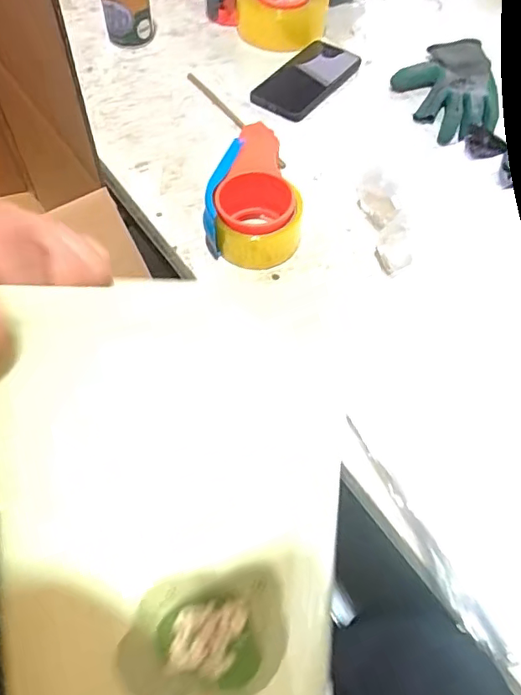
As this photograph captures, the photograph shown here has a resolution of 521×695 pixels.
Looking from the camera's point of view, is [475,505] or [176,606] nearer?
[176,606]

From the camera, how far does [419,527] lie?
15.59 inches

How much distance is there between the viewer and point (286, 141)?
65.3cm

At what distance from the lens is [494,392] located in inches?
19.26

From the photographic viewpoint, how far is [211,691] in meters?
0.163

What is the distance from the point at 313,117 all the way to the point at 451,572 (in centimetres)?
55.6

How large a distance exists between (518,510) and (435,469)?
0.071m

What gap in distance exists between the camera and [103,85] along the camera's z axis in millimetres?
713

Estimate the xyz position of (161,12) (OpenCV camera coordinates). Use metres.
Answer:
(-0.150, -0.507, 0.812)

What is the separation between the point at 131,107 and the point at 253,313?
39.7 centimetres

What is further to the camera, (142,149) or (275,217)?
(142,149)

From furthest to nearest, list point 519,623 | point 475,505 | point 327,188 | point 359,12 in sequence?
point 359,12, point 327,188, point 475,505, point 519,623

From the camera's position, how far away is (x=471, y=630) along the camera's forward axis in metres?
0.367

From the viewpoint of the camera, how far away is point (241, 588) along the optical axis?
0.163 m

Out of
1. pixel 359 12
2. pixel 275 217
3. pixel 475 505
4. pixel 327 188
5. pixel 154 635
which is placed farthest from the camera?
pixel 359 12

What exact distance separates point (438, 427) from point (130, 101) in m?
0.553

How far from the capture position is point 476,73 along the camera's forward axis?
72.4 centimetres

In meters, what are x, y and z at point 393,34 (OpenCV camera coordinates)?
(0.199, -0.468, 0.804)

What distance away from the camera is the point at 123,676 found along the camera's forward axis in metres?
0.157

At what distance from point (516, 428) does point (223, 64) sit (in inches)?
23.53

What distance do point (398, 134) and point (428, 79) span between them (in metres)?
0.104

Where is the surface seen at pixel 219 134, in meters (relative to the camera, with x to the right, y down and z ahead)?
(-0.051, -0.260, 0.654)

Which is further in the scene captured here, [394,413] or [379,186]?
[379,186]
